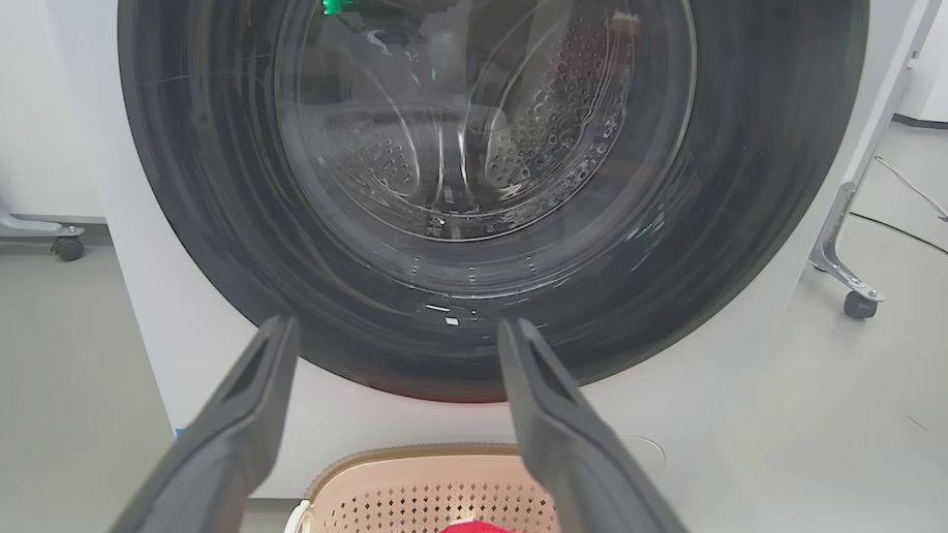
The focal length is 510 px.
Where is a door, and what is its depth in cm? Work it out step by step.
Pixel: (190, 146)
Opposite edges: (135, 144), (837, 144)
Apparent size = 837 − 135 = 702 px
Actual size ≈ 46.9 cm
Depth = focal length × actual size / apparent size = 510 × 46.9 / 702 = 34.1 cm
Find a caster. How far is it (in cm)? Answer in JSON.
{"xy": [857, 305], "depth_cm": 99.3}
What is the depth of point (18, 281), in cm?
103.3
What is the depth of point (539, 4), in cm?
35.0
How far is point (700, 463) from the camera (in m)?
0.552
